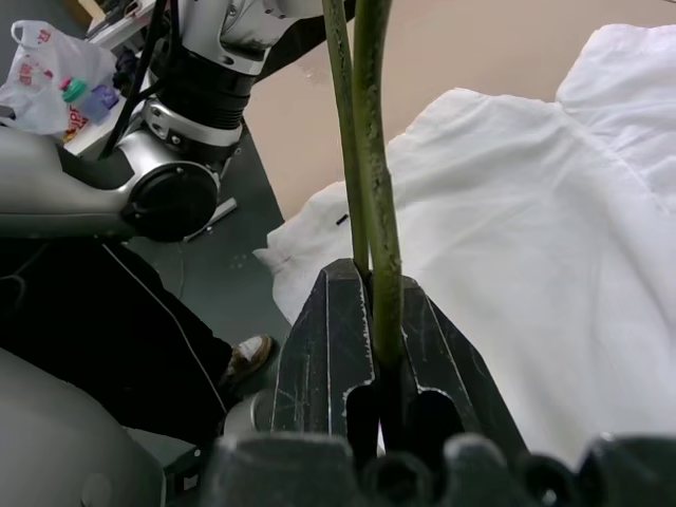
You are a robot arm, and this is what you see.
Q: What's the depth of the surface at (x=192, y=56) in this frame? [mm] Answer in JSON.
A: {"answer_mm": 263}
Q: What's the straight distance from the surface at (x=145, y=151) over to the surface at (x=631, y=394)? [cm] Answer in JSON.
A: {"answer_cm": 33.2}
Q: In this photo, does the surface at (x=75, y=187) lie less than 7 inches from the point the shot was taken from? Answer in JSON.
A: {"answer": false}
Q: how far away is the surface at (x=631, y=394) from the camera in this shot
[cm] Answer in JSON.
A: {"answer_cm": 19.7}
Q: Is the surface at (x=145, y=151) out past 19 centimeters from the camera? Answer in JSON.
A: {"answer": true}
